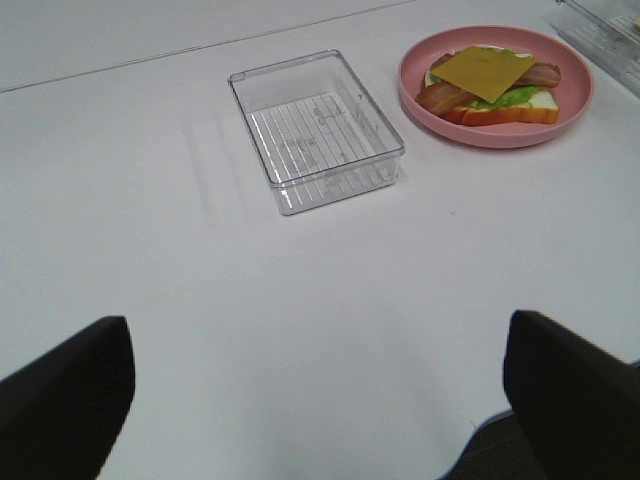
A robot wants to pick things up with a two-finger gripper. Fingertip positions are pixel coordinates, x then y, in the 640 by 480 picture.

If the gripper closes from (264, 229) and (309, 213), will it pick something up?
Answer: No

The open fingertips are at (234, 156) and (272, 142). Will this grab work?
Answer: Yes

